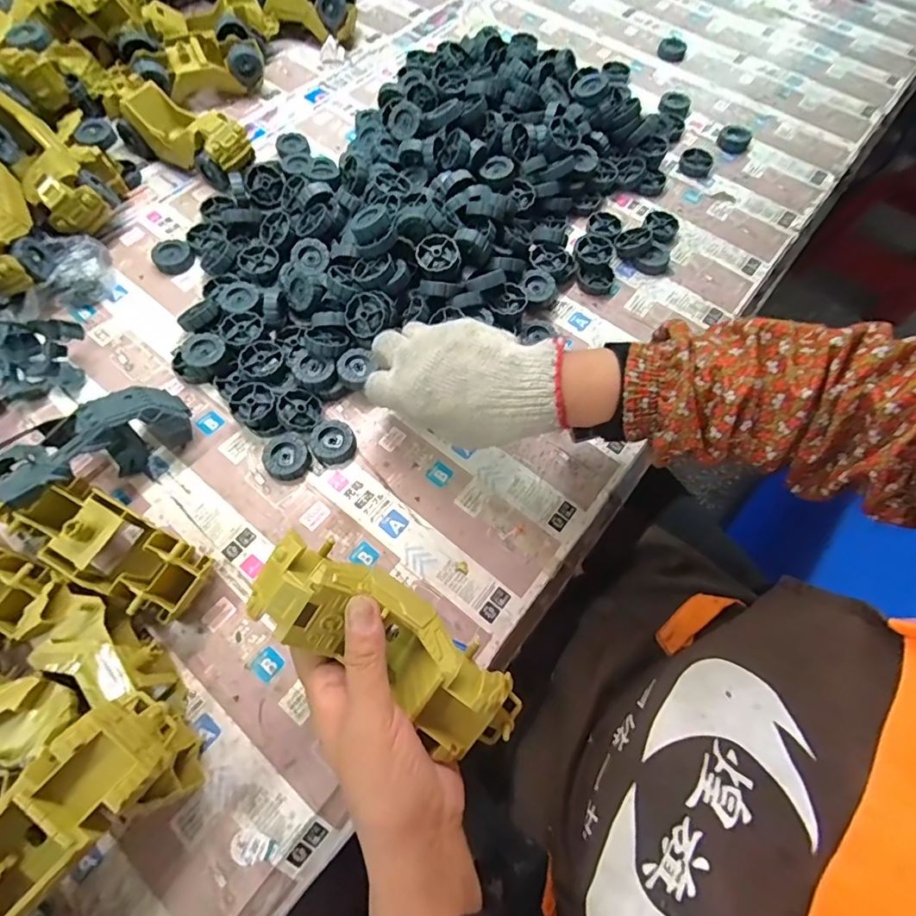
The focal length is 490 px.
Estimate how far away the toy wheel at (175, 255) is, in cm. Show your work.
Edges: (151, 257), (195, 257)
True span ≈ 4.6 cm
Span in the image = 195 - 151 = 44 px
Distance = focal length * true span / span in the image = 490 * 4.6 / 44 = 51.2 cm
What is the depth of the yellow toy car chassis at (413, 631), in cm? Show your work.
Edges: (269, 559), (508, 739)
True span ≈ 17.8 cm
Span in the image = sqrt((508 - 269)^2 + (739 - 559)^2) = 299 px
Distance = focal length * true span / span in the image = 490 * 17.8 / 299 = 29.2 cm
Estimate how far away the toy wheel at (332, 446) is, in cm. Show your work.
Edges: (307, 443), (356, 443)
True span ≈ 4.3 cm
Span in the image = 356 - 307 = 49 px
Distance = focal length * true span / span in the image = 490 * 4.3 / 49 = 43.0 cm
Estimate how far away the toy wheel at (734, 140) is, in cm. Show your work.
Edges: (716, 140), (751, 140)
True span ≈ 4.2 cm
Span in the image = 751 - 716 = 35 px
Distance = focal length * true span / span in the image = 490 * 4.2 / 35 = 58.8 cm
